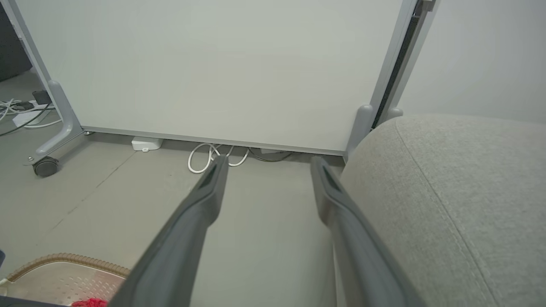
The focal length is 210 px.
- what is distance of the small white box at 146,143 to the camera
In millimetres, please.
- 738 millimetres
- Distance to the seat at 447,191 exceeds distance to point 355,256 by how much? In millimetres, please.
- 119 millimetres
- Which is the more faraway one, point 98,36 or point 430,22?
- Point 98,36
